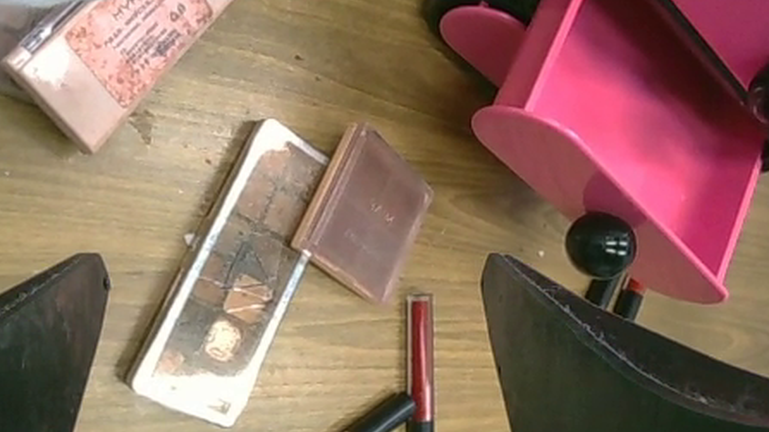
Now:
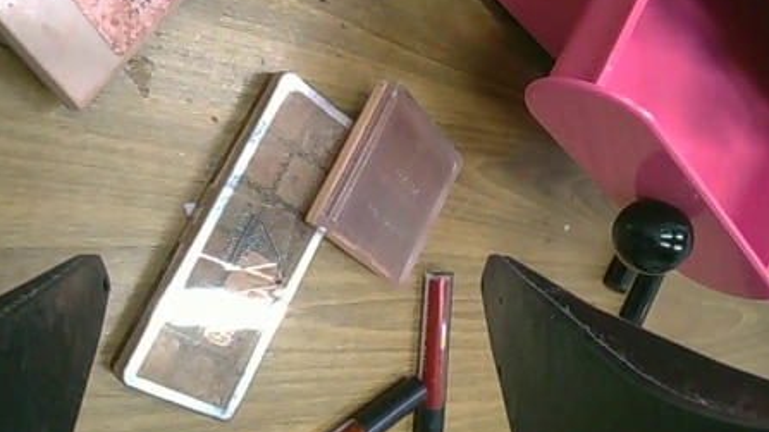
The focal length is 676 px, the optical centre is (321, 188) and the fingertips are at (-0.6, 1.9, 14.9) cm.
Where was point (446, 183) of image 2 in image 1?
[419, 212]
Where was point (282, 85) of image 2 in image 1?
[265, 130]
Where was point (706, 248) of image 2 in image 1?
[651, 255]
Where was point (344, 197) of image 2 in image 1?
[324, 223]
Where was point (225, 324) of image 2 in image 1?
[223, 340]
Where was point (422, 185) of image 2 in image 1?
[395, 213]
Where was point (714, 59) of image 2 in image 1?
[650, 90]
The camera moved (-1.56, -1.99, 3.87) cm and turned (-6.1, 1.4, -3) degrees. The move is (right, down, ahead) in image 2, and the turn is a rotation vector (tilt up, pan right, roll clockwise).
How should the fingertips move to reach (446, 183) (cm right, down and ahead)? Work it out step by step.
In image 1: (419, 212)
Lens distortion: small
With the camera's turn undone = (419, 212) rotated by (6.1, -1.4, 3) degrees = (403, 145)
Parallax in x = 403 − 446 = -43 px
Pixels from centre = 403 − 321 = 82 px
Depth = (focal length × move right − pixels from centre × move ahead) / parallax = (676 × (-1.56) − 82 × 3.87) / (-43) = (-1054.56 − 317.34) / (-43) = -1371.9 / (-43) = 31.9 cm
Right of the camera = (x − centre x) × depth / focal length = (446 − 321) × 31.9 / 676 = 5.9 cm
Down from the camera = (y − centre y) × depth / focal length = (183 − 188) × 31.9 / 676 = -0.2 cm
Offset = (right, down, depth) − fingertips = (5.9, -0.2, 31.9) − (-0.6, 1.9, 14.9) = (6.5, -2.1, 17.0) cm
Would closing now pinch that exact spot? no
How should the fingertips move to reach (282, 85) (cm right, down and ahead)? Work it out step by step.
In image 1: (265, 130)
Lens distortion: small
With the camera's turn undone = (265, 130) rotated by (6.1, -1.4, 3) degrees = (252, 53)
Parallax in y = 53 − 85 = -32 px
Pixels from centre = 53 − 188 = -135 px
Depth = (focal length × move down − pixels from centre × move ahead) / parallax = (676 × (-1.99) − (-135) × 3.87) / (-32) = (-1345.24 − (-522.45)) / (-32) = -822.79 / (-32) = 25.7 cm
Right of the camera = (x − centre x) × depth / focal length = (282 − 321) × 25.7 / 676 = -1.5 cm
Down from the camera = (y − centre y) × depth / focal length = (85 − 188) × 25.7 / 676 = -3.9 cm
Offset = (right, down, depth) − fingertips = (-1.5, -3.9, 25.7) − (-0.6, 1.9, 14.9) = (-0.9, -5.8, 10.8) cm
Would closing now pinch that exact spot? no
